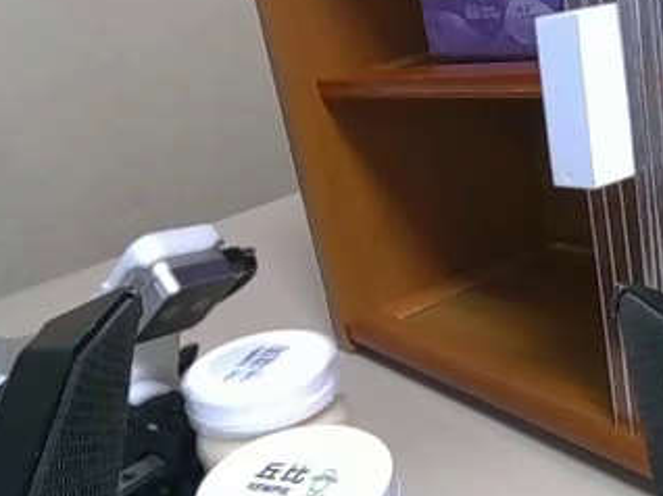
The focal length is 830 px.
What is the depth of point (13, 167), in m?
1.01
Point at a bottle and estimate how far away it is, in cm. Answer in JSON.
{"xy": [269, 382], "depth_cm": 28.3}
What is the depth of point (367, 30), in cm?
44.6
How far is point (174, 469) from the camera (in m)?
0.33
